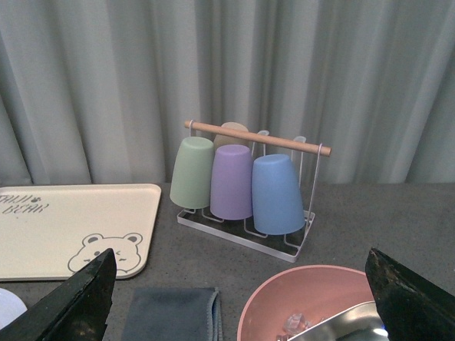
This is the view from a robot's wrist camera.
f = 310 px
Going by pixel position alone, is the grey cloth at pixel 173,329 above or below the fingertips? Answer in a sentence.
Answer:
In the camera image, the grey cloth at pixel 173,329 is below the fingertips.
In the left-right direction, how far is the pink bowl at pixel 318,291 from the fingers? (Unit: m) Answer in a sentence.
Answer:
The lateral shift required before the jaws line up with the pink bowl at pixel 318,291 is 0.115 m to the right.
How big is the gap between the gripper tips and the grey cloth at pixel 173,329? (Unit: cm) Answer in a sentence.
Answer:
From the end effector fingertips to the grey cloth at pixel 173,329 it is 31.9 cm.
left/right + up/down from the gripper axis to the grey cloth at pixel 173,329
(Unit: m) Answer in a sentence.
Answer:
To line the gripper up with the grey cloth at pixel 173,329 in its own frame, it should move 0.054 m to the left and 0.270 m down.
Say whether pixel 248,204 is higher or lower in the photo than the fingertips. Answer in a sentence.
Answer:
In the photo, pixel 248,204 appears higher than the fingertips.
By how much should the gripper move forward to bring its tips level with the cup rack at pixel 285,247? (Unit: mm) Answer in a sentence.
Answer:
Looking down the gripper's axis, the fingertips are behind the cup rack at pixel 285,247 by 311 mm.
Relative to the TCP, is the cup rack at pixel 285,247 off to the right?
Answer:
yes
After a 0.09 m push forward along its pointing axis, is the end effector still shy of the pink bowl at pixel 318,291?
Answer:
yes
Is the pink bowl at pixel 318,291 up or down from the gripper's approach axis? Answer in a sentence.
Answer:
In the tool frame, the vertical direction toward the pink bowl at pixel 318,291 is down.
